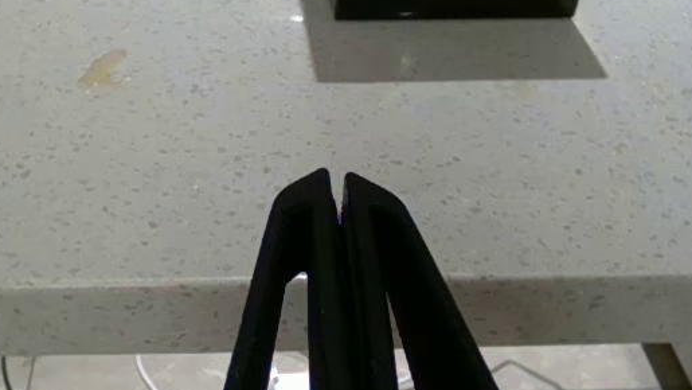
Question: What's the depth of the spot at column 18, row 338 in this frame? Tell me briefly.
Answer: Somewhere near 319 millimetres.

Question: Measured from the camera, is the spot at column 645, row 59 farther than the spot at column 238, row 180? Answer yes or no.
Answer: Yes

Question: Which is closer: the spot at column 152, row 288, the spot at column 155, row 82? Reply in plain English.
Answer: The spot at column 152, row 288, by the look of it.

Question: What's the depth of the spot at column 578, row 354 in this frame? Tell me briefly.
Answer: Depth: 1447 millimetres.

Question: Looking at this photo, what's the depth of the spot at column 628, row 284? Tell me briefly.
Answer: Maybe 341 millimetres.

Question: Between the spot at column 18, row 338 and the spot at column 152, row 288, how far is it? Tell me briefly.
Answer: Around 58 millimetres.

